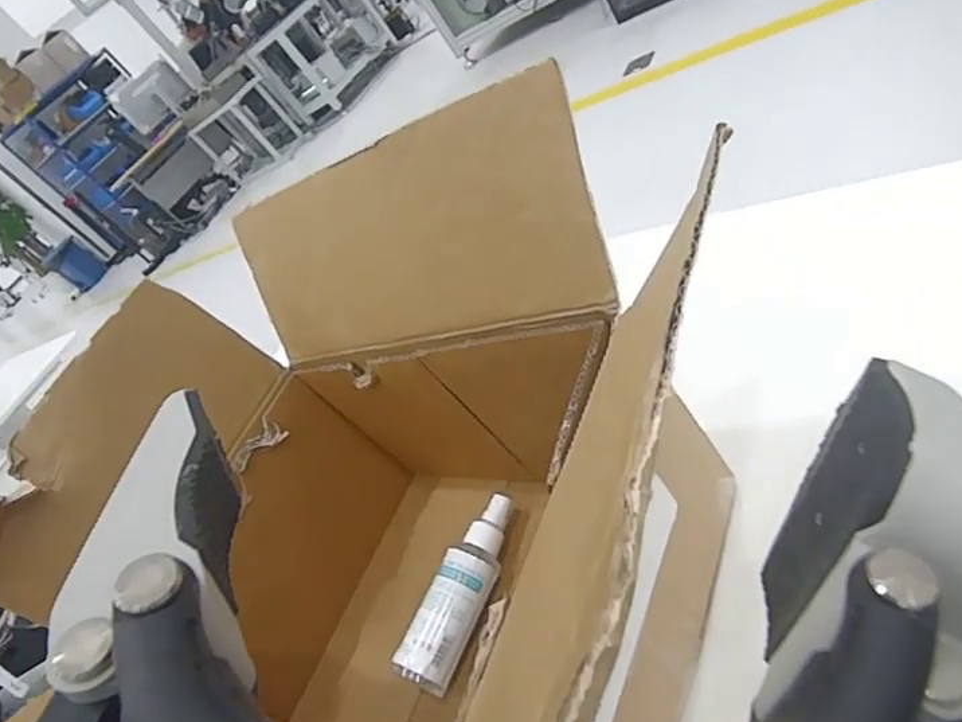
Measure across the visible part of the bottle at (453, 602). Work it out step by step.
Actual span ≈ 13.5 cm
Opposite edges: (416, 682), (505, 495)
Apparent span = √((505 - 416)² + (682 - 495)²) = 207 px
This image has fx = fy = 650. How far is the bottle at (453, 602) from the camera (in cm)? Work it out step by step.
Depth = focal length · actual span / apparent span = 650 · 13.5 / 207 = 42.4 cm
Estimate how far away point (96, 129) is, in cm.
507.8
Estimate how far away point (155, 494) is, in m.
0.097
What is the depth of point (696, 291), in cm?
53.4
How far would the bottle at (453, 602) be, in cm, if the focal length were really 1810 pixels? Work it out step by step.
Depth = focal length · actual span / apparent span = 1810 · 13.5 / 207 = 118.0 cm
